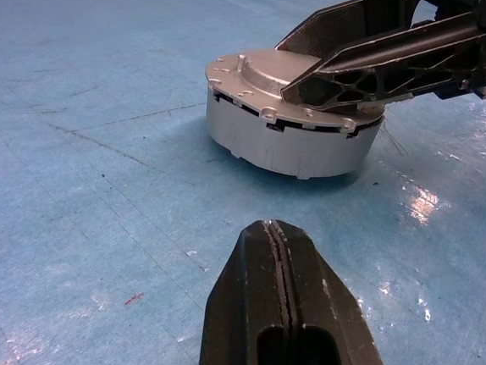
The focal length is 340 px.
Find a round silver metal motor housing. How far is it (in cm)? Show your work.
Location: (286, 138)
Opposite edges: (209, 91), (375, 136)
Size in the image = √((375 - 209)² + (136 - 91)²) = 172 px
True size ≈ 8.2 cm
Depth = focal length × true size / size in the image = 340 × 8.2 / 172 = 16.2 cm
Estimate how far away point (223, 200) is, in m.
0.162
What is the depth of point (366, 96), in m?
0.132
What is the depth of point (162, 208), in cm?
15.3
